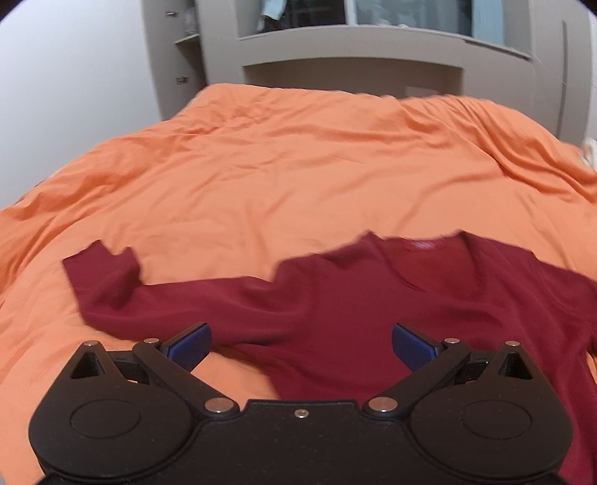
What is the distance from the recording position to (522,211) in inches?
16.84

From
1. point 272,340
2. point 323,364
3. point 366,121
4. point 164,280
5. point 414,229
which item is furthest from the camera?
point 366,121

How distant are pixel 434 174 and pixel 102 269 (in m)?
0.644

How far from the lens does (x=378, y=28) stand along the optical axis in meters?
1.121

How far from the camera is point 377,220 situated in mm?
428

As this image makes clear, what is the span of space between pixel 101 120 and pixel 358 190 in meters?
1.549

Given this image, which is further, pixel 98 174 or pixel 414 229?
pixel 98 174

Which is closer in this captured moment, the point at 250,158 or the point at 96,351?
the point at 96,351

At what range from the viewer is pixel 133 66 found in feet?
3.941

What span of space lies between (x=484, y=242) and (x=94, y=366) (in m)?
0.444

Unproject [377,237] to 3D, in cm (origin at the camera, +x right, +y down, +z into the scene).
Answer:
(10.5, -2.7, 38.0)

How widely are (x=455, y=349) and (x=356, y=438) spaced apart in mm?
56

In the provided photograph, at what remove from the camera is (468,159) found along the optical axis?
59.0 cm

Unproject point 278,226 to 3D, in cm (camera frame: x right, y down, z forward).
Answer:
(-3.7, -4.9, 44.3)

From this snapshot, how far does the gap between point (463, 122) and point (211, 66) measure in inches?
63.57

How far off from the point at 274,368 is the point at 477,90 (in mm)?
1765

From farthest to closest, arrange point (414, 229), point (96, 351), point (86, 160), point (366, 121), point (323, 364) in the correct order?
point (366, 121) → point (86, 160) → point (414, 229) → point (323, 364) → point (96, 351)

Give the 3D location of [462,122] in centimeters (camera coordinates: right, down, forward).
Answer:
(44.6, -37.7, 62.1)

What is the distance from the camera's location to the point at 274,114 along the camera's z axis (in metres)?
0.914

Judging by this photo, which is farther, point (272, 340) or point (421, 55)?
point (421, 55)

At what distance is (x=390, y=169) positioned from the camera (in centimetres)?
56.1

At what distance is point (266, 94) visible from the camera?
0.998m

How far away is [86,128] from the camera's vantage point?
3.504 feet
